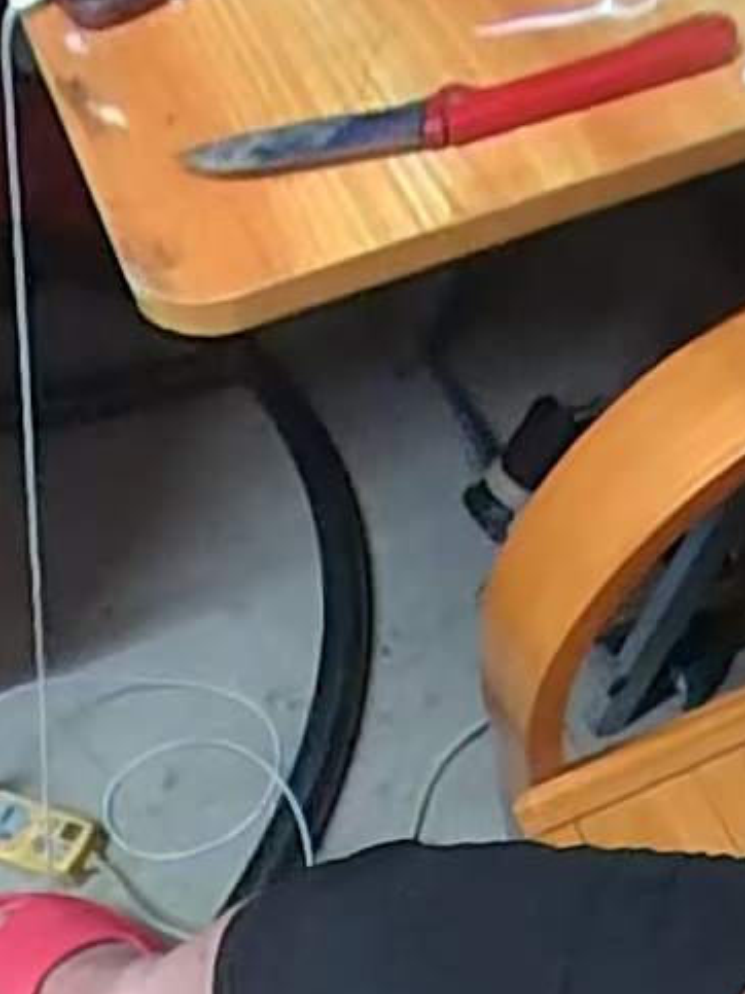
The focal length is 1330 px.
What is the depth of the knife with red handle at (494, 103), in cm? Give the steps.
Opposite edges: (205, 178), (739, 39)
Physical size ≈ 19.6 cm
Apparent size = sqrt((739 - 205)^2 + (178 - 39)^2) = 552 px
Distance = focal length * physical size / apparent size = 1330 * 19.6 / 552 = 47.2 cm
